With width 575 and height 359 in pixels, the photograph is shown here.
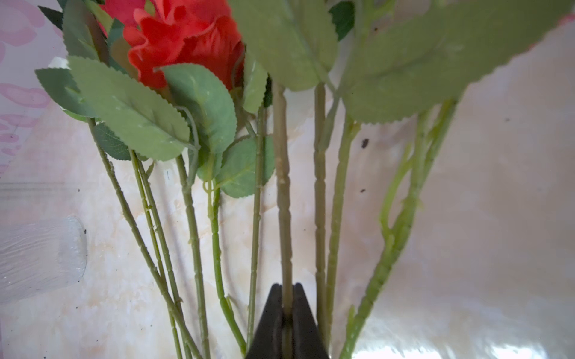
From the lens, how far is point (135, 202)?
0.206 m

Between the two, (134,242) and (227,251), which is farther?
(134,242)

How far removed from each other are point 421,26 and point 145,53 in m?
0.115

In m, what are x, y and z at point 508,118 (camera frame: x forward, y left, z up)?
(0.083, -0.092, 0.024)

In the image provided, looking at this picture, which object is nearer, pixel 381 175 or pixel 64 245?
pixel 381 175

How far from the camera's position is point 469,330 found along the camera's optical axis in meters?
0.088

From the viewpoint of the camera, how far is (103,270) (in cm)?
23.4

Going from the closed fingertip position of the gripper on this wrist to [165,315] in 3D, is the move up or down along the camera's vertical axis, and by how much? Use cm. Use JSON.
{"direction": "down", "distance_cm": 6.4}

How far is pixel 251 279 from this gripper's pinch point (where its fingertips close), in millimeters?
49

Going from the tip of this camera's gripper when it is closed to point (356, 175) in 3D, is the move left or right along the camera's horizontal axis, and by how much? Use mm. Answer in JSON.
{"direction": "right", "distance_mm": 40}

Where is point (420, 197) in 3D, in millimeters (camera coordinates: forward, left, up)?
(96, -65, -8)

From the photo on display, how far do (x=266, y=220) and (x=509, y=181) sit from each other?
0.120 meters

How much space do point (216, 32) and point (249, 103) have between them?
0.036 metres

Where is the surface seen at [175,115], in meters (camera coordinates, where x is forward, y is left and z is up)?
(0.107, 0.059, 0.033)

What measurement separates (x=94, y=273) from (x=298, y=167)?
0.954 ft

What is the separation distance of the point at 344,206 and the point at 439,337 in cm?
6.9

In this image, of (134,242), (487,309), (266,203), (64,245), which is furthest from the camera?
(64,245)

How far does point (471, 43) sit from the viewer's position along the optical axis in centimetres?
5.8

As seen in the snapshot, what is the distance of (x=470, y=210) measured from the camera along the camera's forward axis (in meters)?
0.088

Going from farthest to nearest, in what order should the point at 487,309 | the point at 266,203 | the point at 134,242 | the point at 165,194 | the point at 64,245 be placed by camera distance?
the point at 64,245 > the point at 134,242 > the point at 165,194 > the point at 266,203 > the point at 487,309

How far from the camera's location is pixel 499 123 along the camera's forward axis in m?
0.084

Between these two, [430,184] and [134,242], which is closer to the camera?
[430,184]

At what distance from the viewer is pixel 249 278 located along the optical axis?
14.0 centimetres

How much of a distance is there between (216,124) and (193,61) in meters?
0.032

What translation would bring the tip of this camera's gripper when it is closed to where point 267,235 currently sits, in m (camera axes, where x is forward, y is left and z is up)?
(0.040, 0.011, 0.016)

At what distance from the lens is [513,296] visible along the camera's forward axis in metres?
0.082

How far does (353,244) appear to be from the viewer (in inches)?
4.29
